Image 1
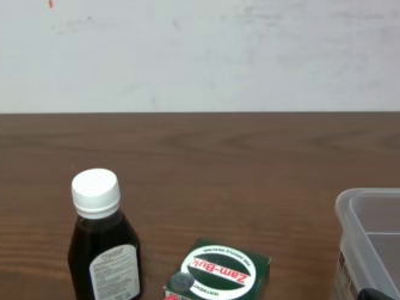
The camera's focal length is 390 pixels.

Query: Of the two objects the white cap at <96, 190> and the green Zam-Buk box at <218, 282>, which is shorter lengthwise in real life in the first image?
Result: white cap
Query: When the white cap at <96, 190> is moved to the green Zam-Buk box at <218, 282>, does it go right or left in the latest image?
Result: right
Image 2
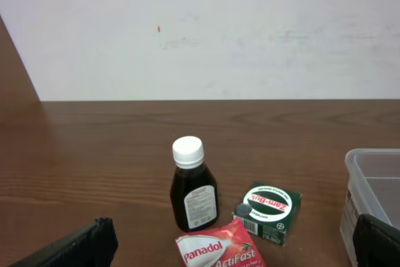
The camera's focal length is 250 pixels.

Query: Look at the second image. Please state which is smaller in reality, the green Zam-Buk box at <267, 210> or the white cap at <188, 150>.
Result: white cap
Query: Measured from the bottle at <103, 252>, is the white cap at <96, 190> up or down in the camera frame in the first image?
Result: up
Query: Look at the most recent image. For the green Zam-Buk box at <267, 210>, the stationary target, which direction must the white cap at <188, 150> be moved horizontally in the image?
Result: right
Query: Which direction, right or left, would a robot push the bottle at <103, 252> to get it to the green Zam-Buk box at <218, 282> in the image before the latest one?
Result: right
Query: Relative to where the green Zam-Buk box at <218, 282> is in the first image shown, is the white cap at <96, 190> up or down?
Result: up
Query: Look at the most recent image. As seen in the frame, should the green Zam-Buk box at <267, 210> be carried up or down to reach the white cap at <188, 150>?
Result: up
